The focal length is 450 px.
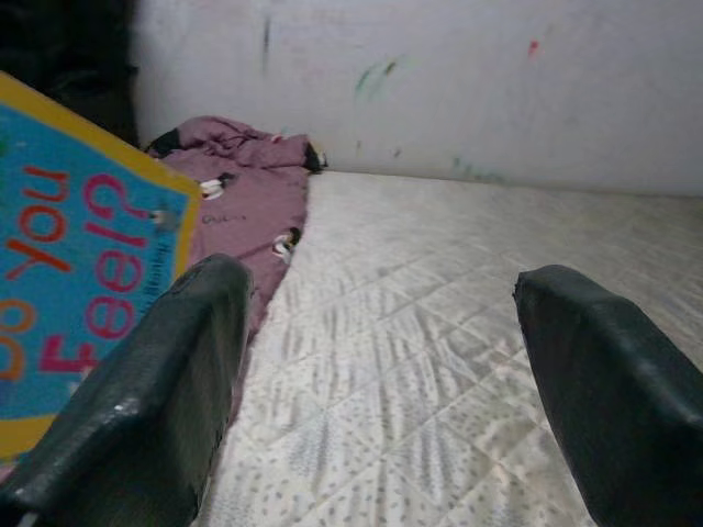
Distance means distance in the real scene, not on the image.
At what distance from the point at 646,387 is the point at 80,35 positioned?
1197 mm

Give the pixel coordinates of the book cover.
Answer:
(66, 286)

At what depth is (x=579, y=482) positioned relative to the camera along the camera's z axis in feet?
0.26

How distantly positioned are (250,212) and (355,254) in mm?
264

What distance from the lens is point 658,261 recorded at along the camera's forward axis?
1039mm

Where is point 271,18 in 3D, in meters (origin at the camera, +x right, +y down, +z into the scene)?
(-0.221, -0.669, 1.228)

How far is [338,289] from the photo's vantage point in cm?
84.2

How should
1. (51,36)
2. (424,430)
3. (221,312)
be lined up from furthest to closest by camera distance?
(51,36), (424,430), (221,312)

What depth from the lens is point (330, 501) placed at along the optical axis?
489mm

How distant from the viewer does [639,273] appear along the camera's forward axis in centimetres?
97.8

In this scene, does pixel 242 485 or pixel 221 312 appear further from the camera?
pixel 242 485

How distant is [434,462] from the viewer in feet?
1.76

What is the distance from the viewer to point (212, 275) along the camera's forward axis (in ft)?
0.28

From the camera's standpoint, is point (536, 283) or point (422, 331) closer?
point (536, 283)

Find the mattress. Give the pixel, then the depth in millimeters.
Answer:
(417,331), 752 millimeters

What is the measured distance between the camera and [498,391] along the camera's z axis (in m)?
0.65

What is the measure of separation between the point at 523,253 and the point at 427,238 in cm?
21.7

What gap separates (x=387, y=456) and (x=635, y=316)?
52.1 cm

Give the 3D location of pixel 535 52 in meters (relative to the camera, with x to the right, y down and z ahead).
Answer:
(0.514, -0.584, 1.247)
